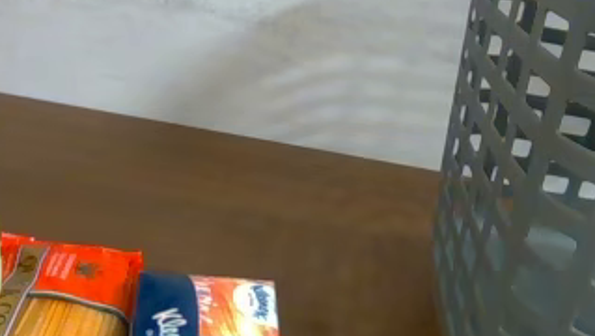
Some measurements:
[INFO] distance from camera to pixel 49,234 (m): 0.430
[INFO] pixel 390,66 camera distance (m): 0.602
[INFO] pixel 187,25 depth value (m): 0.602
